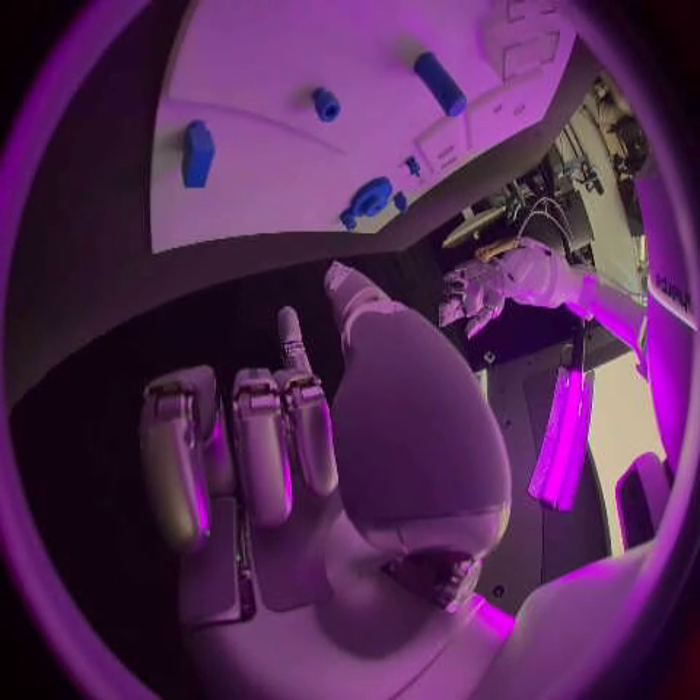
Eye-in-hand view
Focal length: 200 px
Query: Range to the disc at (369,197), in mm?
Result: 223 millimetres
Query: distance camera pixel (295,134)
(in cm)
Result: 10 centimetres
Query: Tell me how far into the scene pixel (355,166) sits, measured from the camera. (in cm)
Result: 17 centimetres
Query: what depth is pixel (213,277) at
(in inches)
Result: 8 inches
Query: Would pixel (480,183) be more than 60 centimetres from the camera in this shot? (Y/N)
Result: N
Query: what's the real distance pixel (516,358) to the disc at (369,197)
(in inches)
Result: 120 inches
